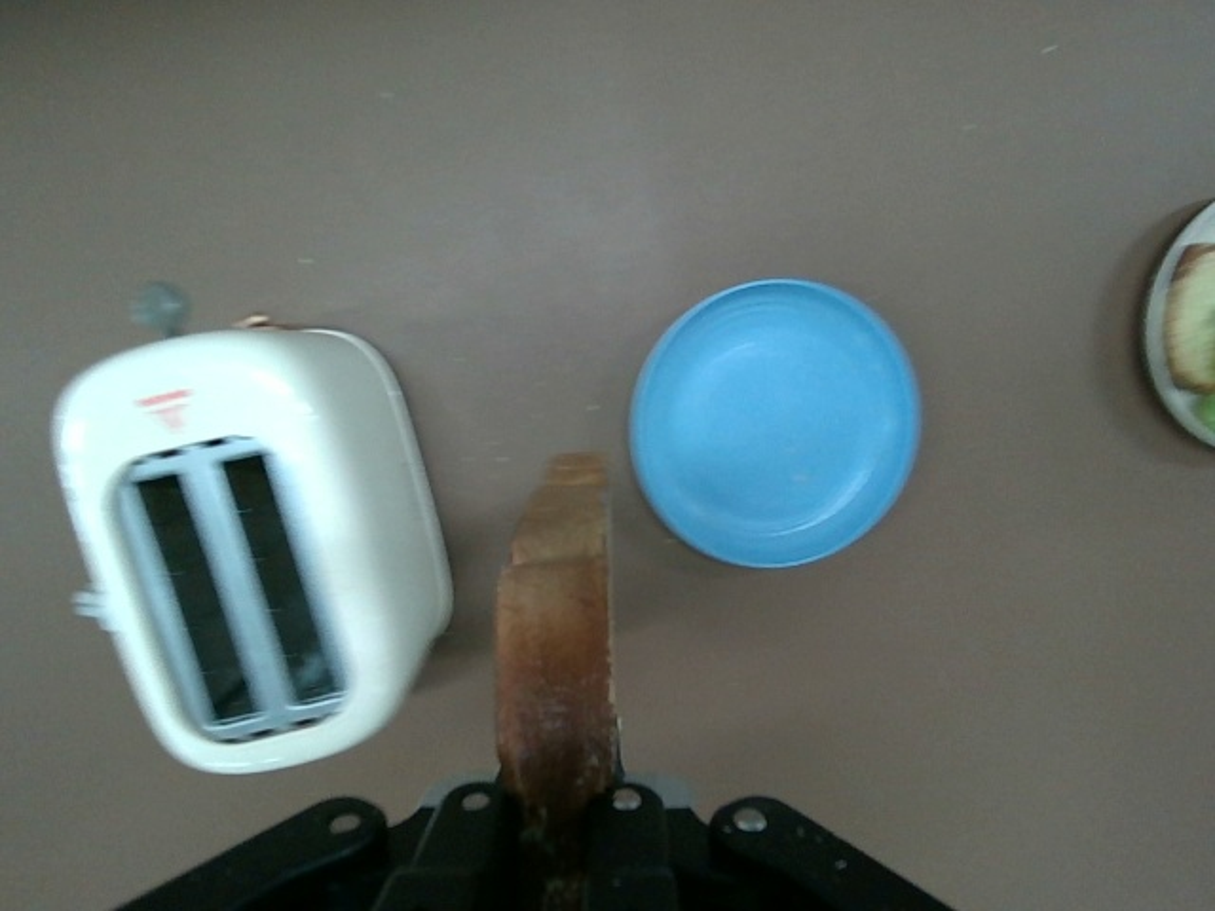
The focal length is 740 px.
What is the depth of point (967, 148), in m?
0.513
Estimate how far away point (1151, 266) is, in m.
0.535
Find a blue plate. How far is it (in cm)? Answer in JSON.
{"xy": [775, 420], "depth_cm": 52.3}
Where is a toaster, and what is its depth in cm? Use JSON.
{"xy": [380, 475], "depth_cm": 41.2}
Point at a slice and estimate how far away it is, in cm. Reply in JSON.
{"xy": [559, 655], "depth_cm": 12.2}
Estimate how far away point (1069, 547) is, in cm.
56.1
